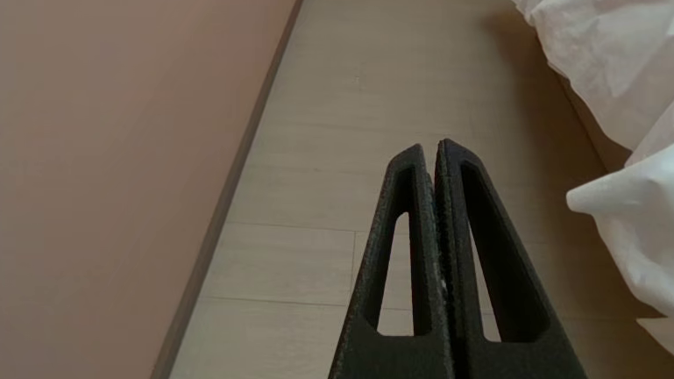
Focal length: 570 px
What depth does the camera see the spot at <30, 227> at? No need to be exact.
Roughly 20in.
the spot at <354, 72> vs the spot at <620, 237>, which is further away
The spot at <354, 72>.
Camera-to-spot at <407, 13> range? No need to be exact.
Roughly 87in.
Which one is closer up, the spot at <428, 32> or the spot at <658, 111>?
The spot at <658, 111>.
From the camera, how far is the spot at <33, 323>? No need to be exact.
Roughly 21in.
